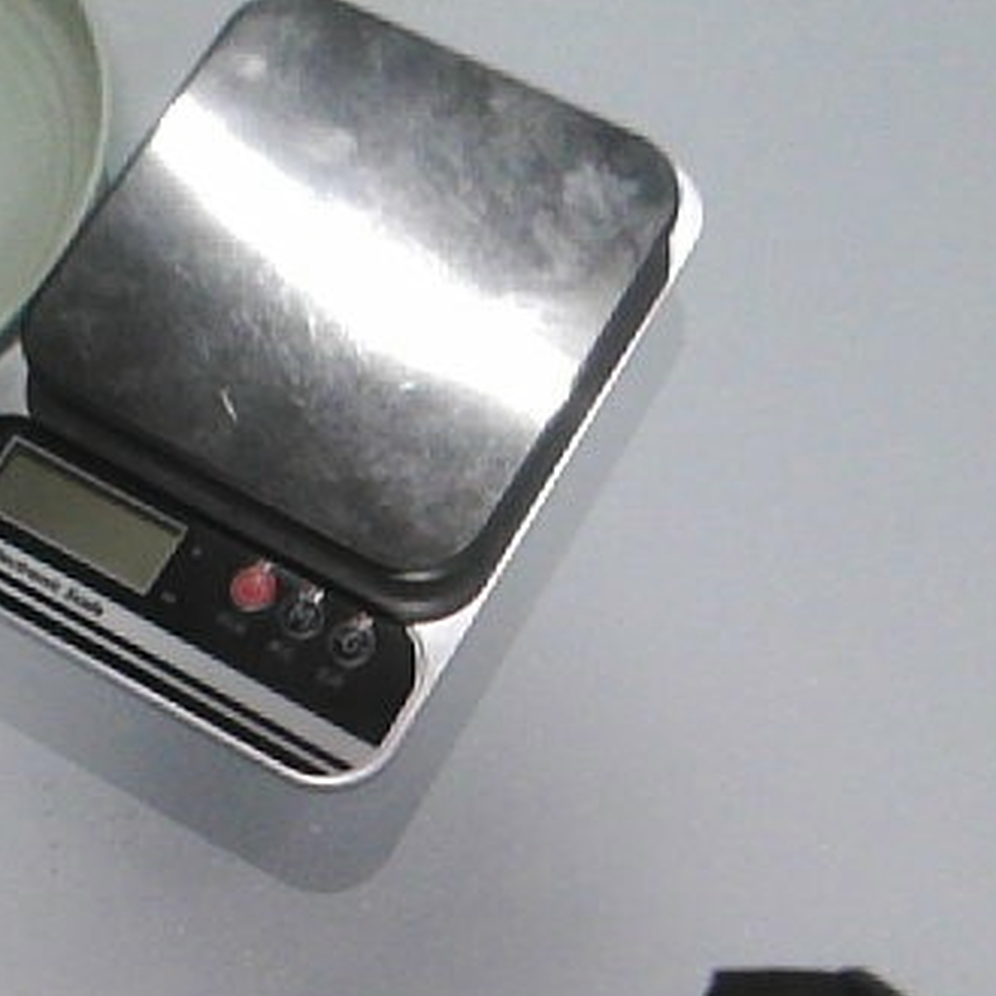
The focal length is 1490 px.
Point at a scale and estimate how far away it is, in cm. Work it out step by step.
Location: (264, 443)
Endpoints: (118, 681), (479, 64)
Span in pixels = √((479 - 118)² + (681 - 64)²) = 715 px
Actual span ≈ 19.7 cm
Distance = focal length × actual span / span in pixels = 1490 × 19.7 / 715 = 41.1 cm
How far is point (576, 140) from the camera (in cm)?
40.1
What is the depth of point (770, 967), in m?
0.344
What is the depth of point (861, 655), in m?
0.392
